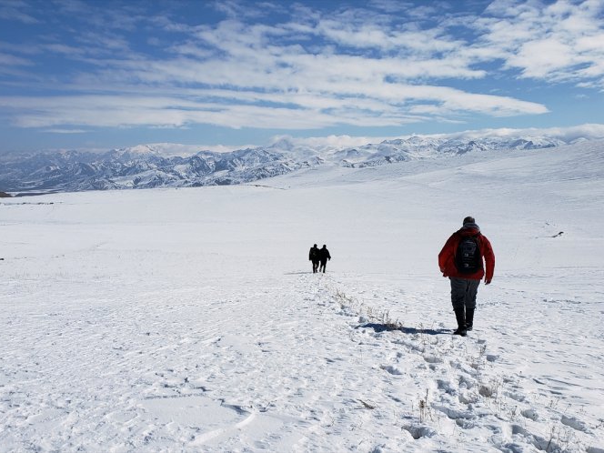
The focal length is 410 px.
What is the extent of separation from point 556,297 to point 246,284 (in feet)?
40.4

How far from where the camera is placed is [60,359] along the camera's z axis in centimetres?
749

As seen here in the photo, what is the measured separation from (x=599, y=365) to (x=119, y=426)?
826 cm

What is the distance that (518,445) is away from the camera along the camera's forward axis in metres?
4.47

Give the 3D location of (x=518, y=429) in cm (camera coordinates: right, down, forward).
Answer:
(255, 240, 483)

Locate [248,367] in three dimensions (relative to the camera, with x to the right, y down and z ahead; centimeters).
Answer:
(-89, 235, 683)

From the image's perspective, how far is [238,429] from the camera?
15.4ft

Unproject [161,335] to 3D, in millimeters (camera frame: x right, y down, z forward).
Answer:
(-3152, 2446, 9171)

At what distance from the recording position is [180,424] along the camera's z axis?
477cm

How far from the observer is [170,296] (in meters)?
15.1

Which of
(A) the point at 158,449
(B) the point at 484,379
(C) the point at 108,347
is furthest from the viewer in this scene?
(C) the point at 108,347

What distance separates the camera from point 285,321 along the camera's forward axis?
10238mm

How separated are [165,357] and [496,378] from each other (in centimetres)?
562

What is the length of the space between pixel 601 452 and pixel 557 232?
162 feet

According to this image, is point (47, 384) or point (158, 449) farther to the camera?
point (47, 384)

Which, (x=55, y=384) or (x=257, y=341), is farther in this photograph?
(x=257, y=341)

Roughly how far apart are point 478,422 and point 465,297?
4.90 m

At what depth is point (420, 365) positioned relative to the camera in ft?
22.9

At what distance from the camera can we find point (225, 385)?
602 cm

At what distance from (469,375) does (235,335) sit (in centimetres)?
480

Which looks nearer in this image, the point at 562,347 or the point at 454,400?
the point at 454,400

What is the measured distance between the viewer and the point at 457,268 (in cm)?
945

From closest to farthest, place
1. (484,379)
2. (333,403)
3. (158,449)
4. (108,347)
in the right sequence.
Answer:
(158,449), (333,403), (484,379), (108,347)
